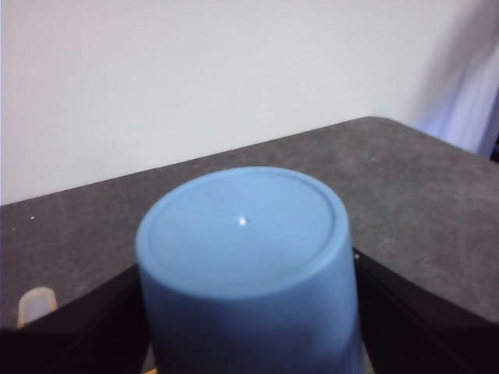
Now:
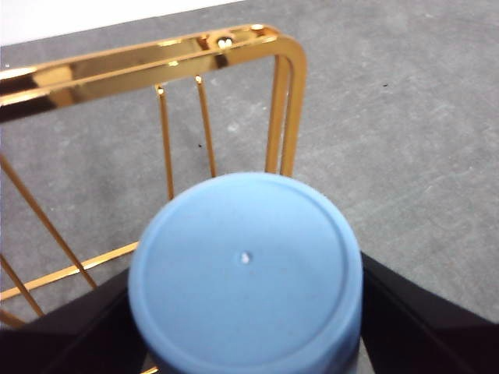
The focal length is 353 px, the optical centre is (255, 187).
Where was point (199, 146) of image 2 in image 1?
hidden
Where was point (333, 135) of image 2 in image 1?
hidden
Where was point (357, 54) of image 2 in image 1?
hidden
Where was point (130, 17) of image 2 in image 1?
[137, 170]
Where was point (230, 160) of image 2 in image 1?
hidden
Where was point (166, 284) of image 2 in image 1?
moved
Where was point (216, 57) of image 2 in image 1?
moved
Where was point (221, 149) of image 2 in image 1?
hidden
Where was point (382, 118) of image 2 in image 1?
hidden
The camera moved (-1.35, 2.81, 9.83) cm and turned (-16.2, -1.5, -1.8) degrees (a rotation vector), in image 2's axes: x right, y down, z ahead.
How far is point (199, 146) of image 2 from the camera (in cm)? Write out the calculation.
Same point in image 1: hidden, so can't triangulate
Depth ≈ 34.6 cm
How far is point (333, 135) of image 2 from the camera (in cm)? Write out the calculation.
Same point in image 1: hidden, so can't triangulate
Depth ≈ 35.9 cm
